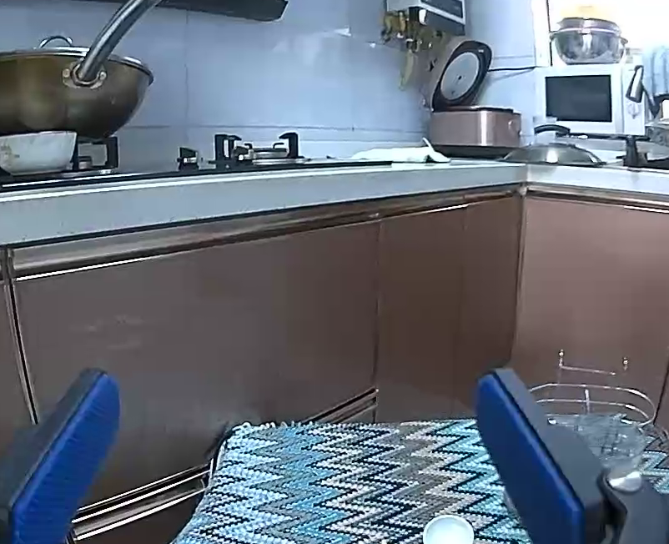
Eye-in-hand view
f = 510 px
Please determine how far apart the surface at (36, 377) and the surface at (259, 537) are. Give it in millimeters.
283 millimeters
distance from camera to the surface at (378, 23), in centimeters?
156.7 centimeters
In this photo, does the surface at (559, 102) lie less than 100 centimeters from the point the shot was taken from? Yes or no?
no
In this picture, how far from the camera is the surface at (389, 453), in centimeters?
62.1 centimeters
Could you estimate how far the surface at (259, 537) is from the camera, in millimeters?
470 millimeters
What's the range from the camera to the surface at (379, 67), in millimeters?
1606 millimeters
